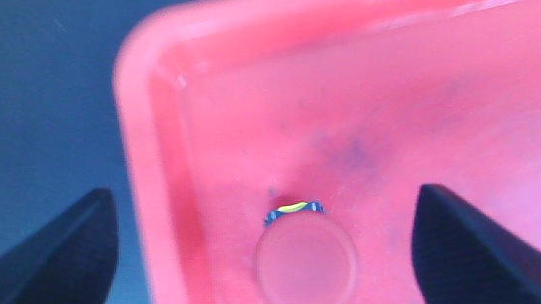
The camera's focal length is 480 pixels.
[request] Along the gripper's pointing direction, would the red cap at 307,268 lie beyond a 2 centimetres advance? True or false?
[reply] true
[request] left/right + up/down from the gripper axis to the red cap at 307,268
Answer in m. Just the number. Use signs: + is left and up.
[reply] [-0.015, -0.054]
